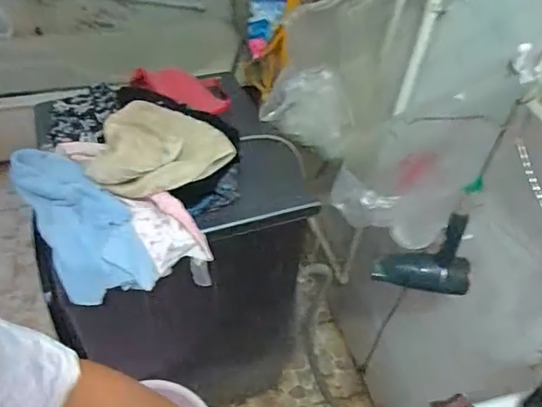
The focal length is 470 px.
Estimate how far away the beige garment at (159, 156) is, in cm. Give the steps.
Edges: (89, 160), (233, 159)
Actual span ≈ 29.9 cm
Apparent span = sqrt((233 - 89)^2 + (160 - 159)^2) = 144 px
Distance from the camera = focal length * actual span / apparent span = 470 * 29.9 / 144 = 97.6 cm
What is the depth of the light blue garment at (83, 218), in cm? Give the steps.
Edges: (25, 149), (100, 304)
Actual span ≈ 33.3 cm
Apparent span = sqrt((100 - 25)^2 + (304 - 149)^2) = 172 px
Distance from the camera = focal length * actual span / apparent span = 470 * 33.3 / 172 = 91.0 cm
